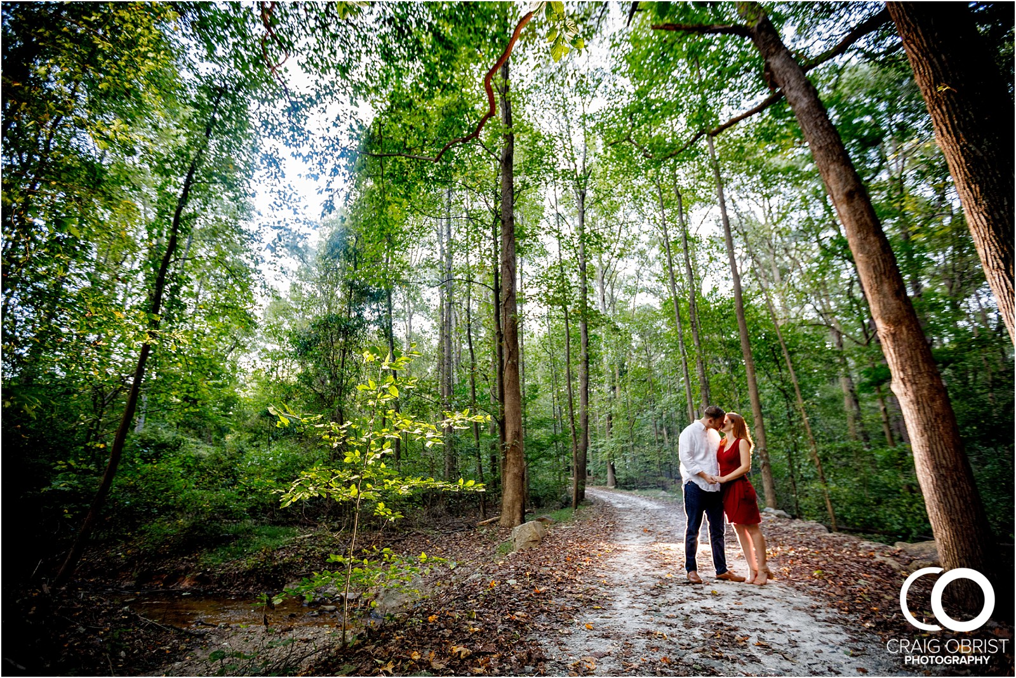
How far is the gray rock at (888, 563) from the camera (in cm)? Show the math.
Endpoints: (875, 555), (904, 570)
True size ≈ 42.3 cm
Size in pixels = √((904 - 875)² + (570 - 555)²) = 33 px
Focal length ≈ 370 px
Distance = focal length × true size / size in pixels = 370 × 42.3 / 33 = 474.3 cm
